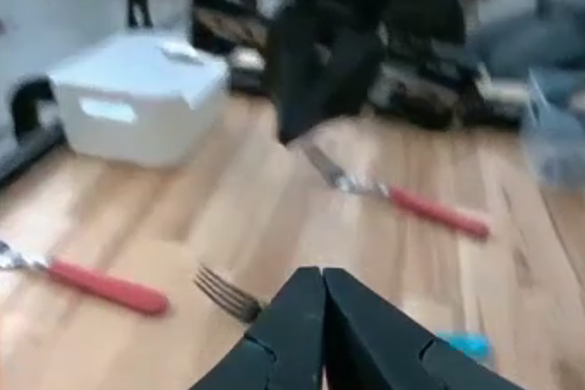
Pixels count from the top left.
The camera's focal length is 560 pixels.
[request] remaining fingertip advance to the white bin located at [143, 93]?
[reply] Roughly 41.7 cm
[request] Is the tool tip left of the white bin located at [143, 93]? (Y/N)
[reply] N
